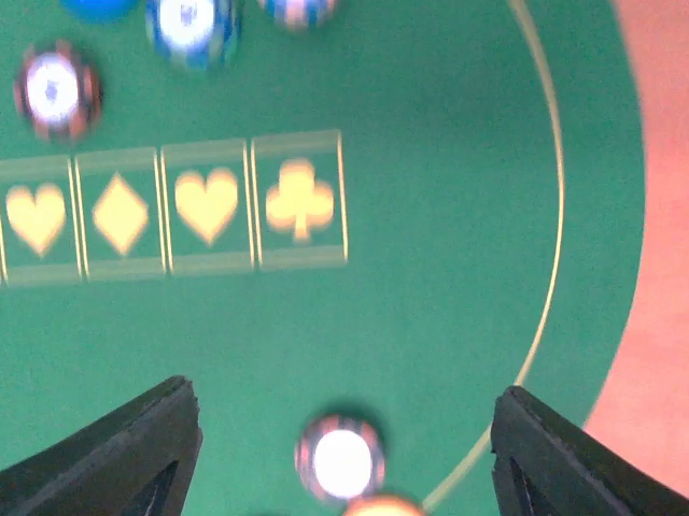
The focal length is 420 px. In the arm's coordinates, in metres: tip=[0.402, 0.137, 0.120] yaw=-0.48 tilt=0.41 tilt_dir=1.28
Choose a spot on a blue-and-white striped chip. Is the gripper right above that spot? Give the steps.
Blue-and-white striped chip: at (195, 32)
Where the gripper would land: (369, 318)
Error right in the image ≈ -0.080 m
Error up in the image ≈ 0.131 m
Image right, in the arm's axes = (cos(yaw), sin(yaw)) = (cos(-0.48), sin(-0.48)) = (0.887, -0.462)
Image up, in the arm's axes = (-sin(yaw), cos(yaw)) = (0.462, 0.887)
Move = error right * image right + error up * image up = -0.080 * (0.887, -0.462) + 0.131 * (0.462, 0.887) = (-0.010, 0.153) m
New position = tip + move = (0.402, 0.137) + (-0.010, 0.153) = (0.392, 0.290) m
Length of the move = sqrt((-0.010)^2 + 0.153^2) = 0.153 m
Lined up (within 0.02 m)? 0.153 >= 0.02, so no
